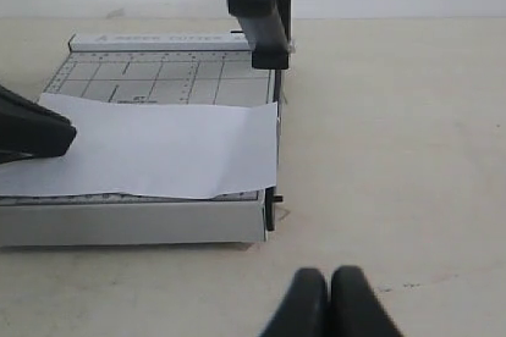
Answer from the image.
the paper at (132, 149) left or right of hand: left
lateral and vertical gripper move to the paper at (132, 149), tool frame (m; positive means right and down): -0.127, 0.066
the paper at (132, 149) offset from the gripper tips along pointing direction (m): 0.277
